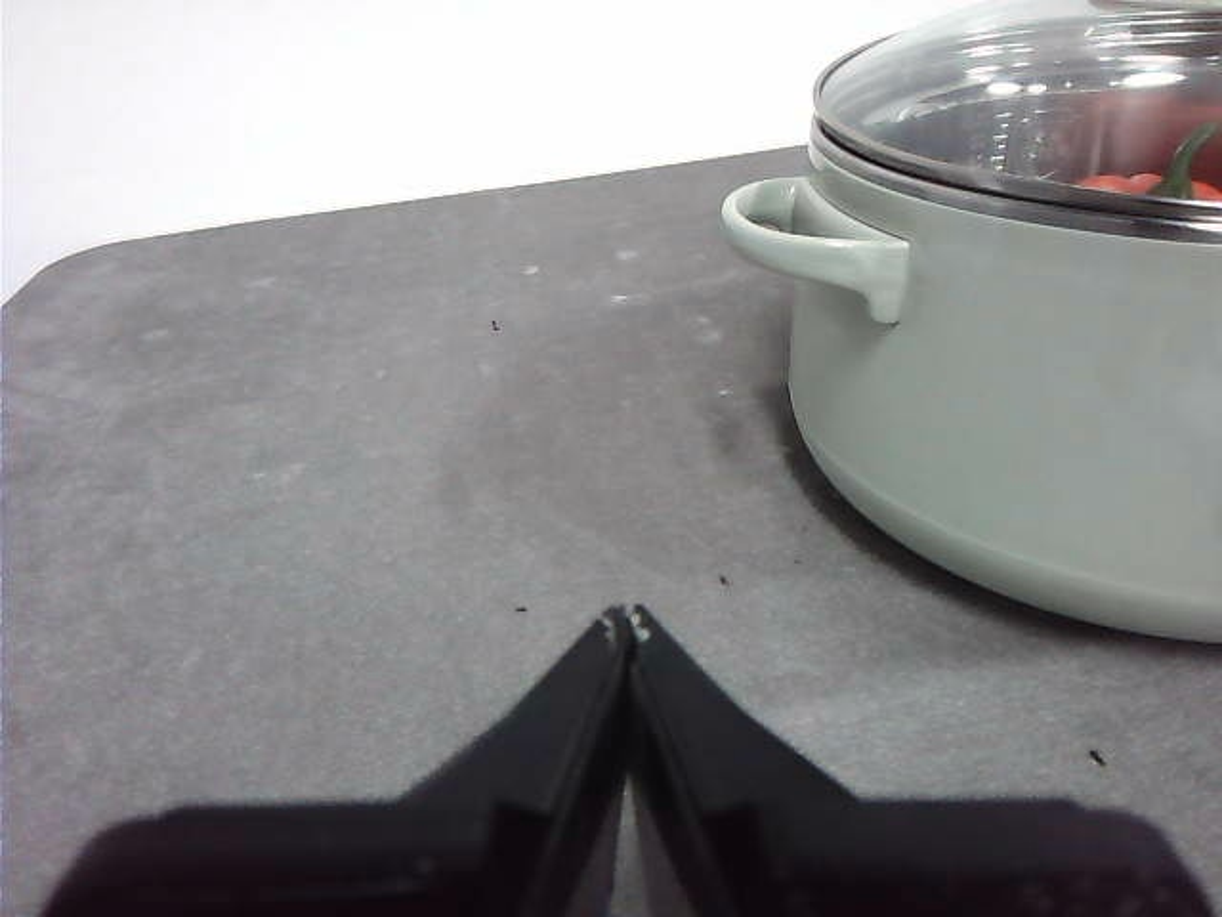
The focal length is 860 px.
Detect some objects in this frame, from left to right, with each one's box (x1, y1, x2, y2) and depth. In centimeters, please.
- pale green cooking pot: [722, 0, 1222, 640]; 23.1 cm
- glass pot lid: [815, 0, 1222, 220]; 34.8 cm
- red pepper: [1077, 122, 1222, 201]; 32.7 cm

